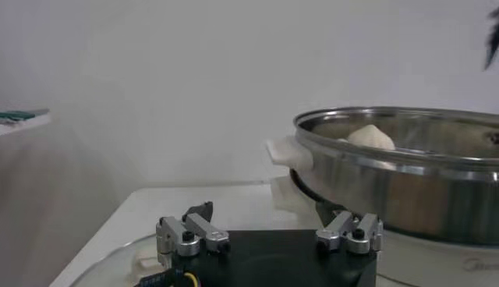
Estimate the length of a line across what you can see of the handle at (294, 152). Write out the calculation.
Real size ≈ 4.3 cm
Opposite edges: (271, 158), (309, 150)
Size in the image = √((309 − 271)² + (158 − 150)²) = 39 px
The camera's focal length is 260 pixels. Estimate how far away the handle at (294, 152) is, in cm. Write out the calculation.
Distance from the camera = focal length × real size / size in the image = 260 × 4.3 / 39 = 28.7 cm
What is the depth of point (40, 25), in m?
0.552
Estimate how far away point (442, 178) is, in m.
0.196
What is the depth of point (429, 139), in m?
0.407
